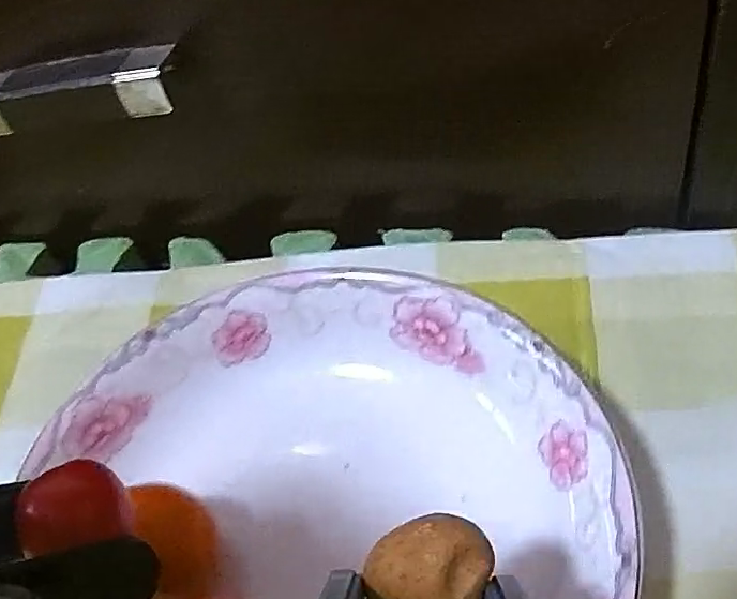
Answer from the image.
- depth margin the spot at pixel (x=217, y=419) over the spot at pixel (x=724, y=495) (centimetres): 3.8
- sensor-to-spot at pixel (x=58, y=199) distance (centimetres): 32.9
- the spot at pixel (x=500, y=158) observed depth (centimetres): 28.4
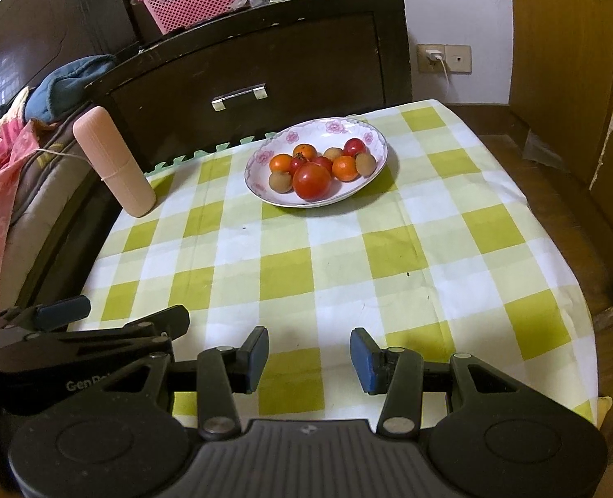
- depth margin the spot at pixel (x=261, y=63) over the spot at pixel (x=399, y=390) (centimetres): 33.3
- sensor-to-spot at pixel (x=116, y=194) distance (centimetres): 39.2
- the spot at pixel (x=65, y=338) observed depth (centimetres): 10.6
